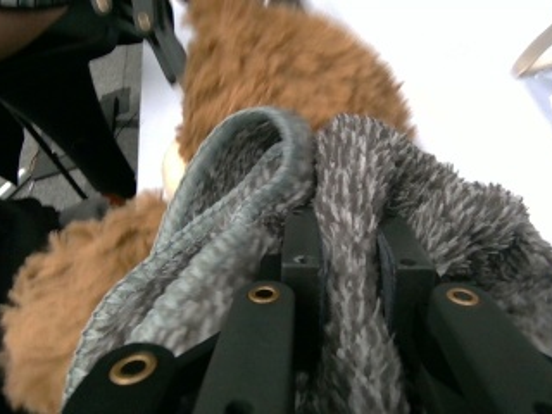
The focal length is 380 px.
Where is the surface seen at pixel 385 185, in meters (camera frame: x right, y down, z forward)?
(0.029, -0.006, 0.098)

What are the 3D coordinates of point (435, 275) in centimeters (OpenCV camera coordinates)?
(3.1, 1.3, 7.1)

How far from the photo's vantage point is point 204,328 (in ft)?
0.263

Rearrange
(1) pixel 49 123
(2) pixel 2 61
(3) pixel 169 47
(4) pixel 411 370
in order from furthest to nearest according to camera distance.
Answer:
(1) pixel 49 123
(2) pixel 2 61
(3) pixel 169 47
(4) pixel 411 370

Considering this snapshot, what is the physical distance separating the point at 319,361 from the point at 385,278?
0.85 inches

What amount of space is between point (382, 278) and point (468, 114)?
0.225 meters

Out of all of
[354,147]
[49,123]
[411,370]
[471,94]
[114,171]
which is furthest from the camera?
[114,171]

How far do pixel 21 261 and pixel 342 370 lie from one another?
0.334 meters

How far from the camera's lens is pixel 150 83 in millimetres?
365

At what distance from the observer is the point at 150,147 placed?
322mm

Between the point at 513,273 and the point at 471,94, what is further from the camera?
the point at 471,94

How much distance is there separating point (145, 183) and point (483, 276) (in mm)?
265

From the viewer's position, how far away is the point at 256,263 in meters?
0.090

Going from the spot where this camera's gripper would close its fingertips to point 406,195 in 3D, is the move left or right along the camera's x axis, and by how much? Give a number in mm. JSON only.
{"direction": "right", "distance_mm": 21}

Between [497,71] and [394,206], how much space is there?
233 millimetres

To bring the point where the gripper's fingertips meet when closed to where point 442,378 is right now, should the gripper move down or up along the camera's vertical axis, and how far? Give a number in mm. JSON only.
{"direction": "down", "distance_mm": 23}

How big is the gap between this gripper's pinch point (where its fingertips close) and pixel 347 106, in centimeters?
6.9

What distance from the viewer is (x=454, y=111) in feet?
0.857

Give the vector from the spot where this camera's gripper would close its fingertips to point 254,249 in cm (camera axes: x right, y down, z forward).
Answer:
(-2.2, 0.4, -2.0)

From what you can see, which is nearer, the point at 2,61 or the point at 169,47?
the point at 169,47

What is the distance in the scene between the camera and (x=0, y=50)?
1.197 ft

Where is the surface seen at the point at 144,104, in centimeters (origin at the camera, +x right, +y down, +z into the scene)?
(-12.0, -9.4, 35.2)

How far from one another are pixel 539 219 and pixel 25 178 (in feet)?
5.077

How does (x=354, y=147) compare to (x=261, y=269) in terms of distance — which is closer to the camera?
(x=261, y=269)

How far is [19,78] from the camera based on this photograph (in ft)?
1.279

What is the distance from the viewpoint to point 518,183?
0.223 metres

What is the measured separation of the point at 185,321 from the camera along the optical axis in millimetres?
81
